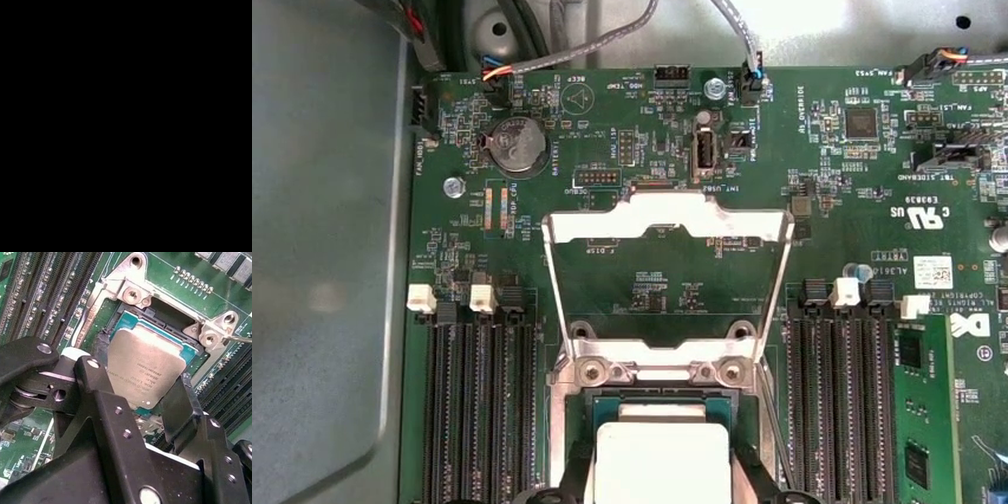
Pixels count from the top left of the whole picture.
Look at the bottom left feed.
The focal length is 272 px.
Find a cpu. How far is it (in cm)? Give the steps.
Pixel: (142, 363)
Opposite edges: (108, 346), (174, 382)
Span in the image = sqrt((174 - 108)**2 + (382 - 346)**2) = 75 px
True span ~ 4.2 cm
Distance = focal length * true span / span in the image = 272 * 4.2 / 75 = 15.2 cm
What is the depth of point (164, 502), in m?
0.06
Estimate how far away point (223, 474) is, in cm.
8.5
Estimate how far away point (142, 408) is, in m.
0.17
